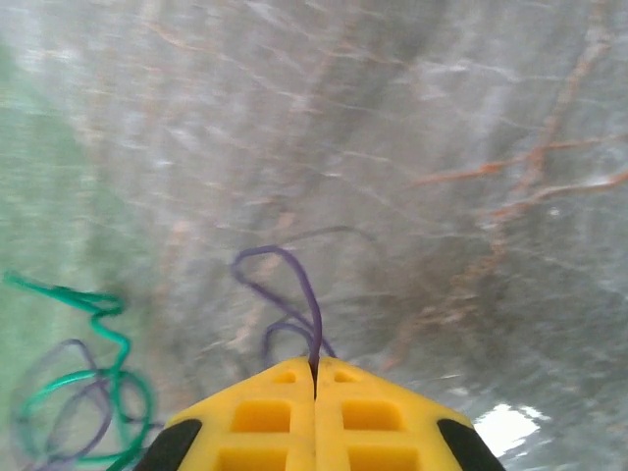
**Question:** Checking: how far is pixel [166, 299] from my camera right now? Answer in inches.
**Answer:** 5.6 in

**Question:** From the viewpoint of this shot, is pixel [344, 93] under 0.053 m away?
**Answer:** Nope

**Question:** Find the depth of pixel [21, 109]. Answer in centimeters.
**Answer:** 16.3 cm

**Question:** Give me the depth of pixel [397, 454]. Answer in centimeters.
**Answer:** 5.9 cm

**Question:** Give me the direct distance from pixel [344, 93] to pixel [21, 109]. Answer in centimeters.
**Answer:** 14.8 cm

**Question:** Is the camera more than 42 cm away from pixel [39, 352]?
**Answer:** Nope

